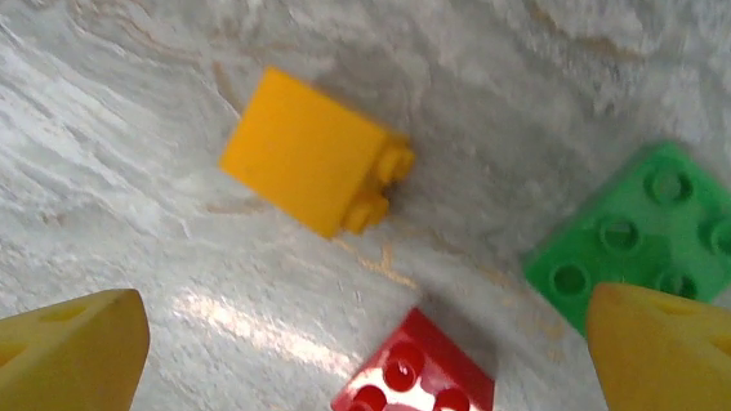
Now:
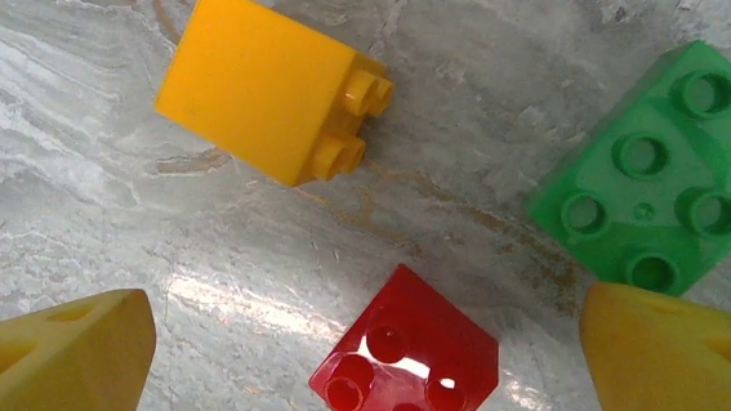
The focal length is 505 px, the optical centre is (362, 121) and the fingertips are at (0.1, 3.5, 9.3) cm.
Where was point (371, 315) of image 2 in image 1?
[387, 349]
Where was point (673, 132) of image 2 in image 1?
[644, 216]
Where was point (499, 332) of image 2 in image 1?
[496, 373]
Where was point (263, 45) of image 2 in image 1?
[313, 122]
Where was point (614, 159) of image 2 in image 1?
[596, 234]
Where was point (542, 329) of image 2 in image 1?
[533, 372]
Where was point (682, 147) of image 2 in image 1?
[651, 230]
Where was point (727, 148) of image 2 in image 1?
[687, 233]
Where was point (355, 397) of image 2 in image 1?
out of view
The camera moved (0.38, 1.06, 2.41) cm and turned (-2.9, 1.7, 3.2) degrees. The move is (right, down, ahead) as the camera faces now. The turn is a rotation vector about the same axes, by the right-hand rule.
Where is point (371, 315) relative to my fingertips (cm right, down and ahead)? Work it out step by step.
Same point in image 1: (387, 349)
Lens distortion: small
Corrected for the turn = (387, 349) rotated by (2.9, -1.7, -3.2) degrees = (383, 317)
Shift in x = 383 - 371 = 12 px
Pixels from centre = 383 - 362 = 21 px
Depth = (focal length · move right - pixels from centre · move ahead) / shift = (505 · 0.38 - 21 · 2.41) / 12 = (191.9 - 50.61) / 12 = 141.29 / 12 = 11.8 cm
Right of the camera = (x - centre x) · depth / focal length = (371 - 362) · 11.8 / 505 = 0.2 cm
Down from the camera = (y - centre y) · depth / focal length = (315 - 121) · 11.8 / 505 = 4.5 cm
Offset = (right, down, depth) - fingertips = (0.2, 4.5, 11.8) - (0.1, 3.5, 9.3) = (0.1, 1.0, 2.5) cm
Between the fingers? no
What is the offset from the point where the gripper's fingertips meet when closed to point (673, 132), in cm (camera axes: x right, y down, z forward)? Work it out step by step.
Same point in image 1: (644, 216)
Lens distortion: small
Corrected for the turn = (644, 216) rotated by (2.9, -1.7, -3.2) degrees = (627, 173)
Shift in x = 627 - 673 = -46 px
Pixels from centre = 627 - 362 = 265 px
Depth = (focal length · move right - pixels from centre · move ahead) / shift = (505 · 0.38 - 265 · 2.41) / (-46) = (191.9 - 638.65) / (-46) = -446.75 / (-46) = 9.7 cm
Right of the camera = (x - centre x) · depth / focal length = (673 - 362) · 9.7 / 505 = 6.0 cm
Down from the camera = (y - centre y) · depth / focal length = (132 - 121) · 9.7 / 505 = 0.2 cm
Offset = (right, down, depth) - fingertips = (6.0, 0.2, 9.7) - (0.1, 3.5, 9.3) = (5.9, -3.3, 0.4) cm
Between the fingers? no
